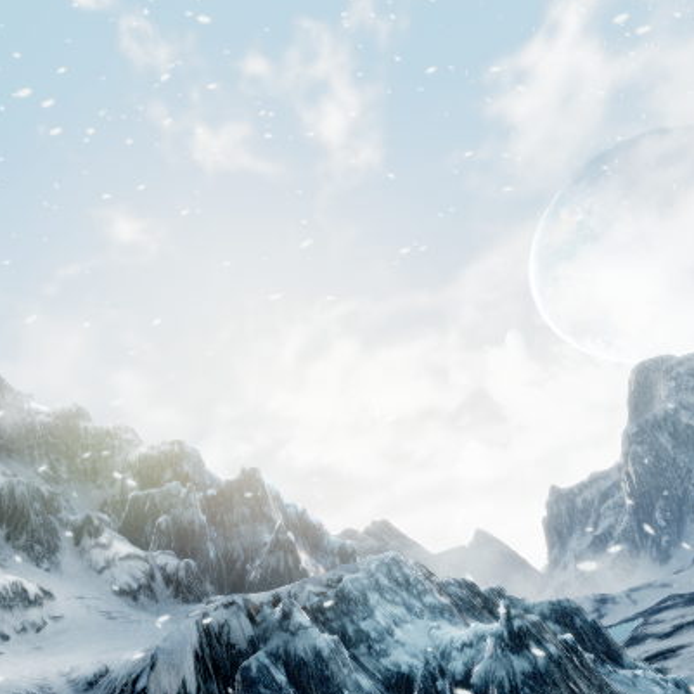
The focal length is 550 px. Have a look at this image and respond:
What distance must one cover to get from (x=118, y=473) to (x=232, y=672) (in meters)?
25.0

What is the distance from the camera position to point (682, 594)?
152ft

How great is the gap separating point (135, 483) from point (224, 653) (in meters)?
23.6

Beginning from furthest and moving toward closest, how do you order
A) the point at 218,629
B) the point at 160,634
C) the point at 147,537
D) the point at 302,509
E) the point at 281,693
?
the point at 302,509, the point at 147,537, the point at 160,634, the point at 218,629, the point at 281,693

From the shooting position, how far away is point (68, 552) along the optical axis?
886 inches

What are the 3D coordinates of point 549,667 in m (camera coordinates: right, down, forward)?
(2.74, 4.40, 7.36)

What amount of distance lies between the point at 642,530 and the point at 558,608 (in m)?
79.4

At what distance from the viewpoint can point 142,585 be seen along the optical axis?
792 inches

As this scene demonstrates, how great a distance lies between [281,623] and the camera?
9.29 metres

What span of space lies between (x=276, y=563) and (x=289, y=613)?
1488cm

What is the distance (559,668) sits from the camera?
7.42 m

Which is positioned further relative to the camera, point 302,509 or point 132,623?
point 302,509

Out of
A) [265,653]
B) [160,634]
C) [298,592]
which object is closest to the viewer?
[265,653]

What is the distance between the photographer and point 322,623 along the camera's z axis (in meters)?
9.88

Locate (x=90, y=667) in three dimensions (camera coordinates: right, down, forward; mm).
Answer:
(-5962, 7466, 12114)

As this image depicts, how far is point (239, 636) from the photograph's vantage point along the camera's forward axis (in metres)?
9.25

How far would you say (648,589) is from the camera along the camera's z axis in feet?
176

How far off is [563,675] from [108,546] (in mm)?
21002

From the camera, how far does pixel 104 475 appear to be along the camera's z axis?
32.1 m

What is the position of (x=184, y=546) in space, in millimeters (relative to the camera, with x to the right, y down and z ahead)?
(-7572, 9300, 24712)

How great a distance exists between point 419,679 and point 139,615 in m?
13.6

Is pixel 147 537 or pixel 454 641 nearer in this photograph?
pixel 454 641
